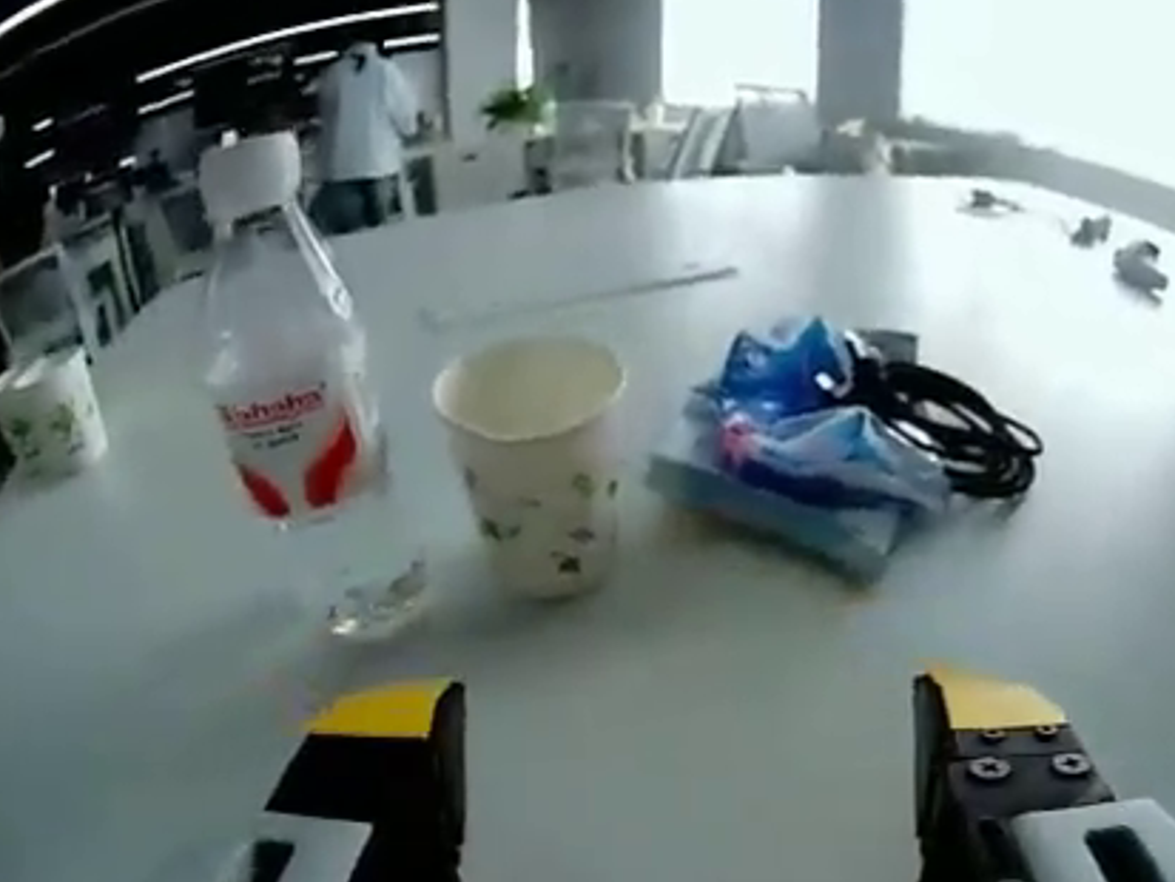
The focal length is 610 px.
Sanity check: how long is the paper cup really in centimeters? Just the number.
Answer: 9.9
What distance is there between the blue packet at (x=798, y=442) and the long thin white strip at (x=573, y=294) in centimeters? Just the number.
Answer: 34.1
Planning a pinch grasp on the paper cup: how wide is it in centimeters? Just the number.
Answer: 5.1
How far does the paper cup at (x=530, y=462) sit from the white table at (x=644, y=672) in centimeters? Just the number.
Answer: 8.2
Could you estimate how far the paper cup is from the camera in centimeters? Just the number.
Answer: 17.8
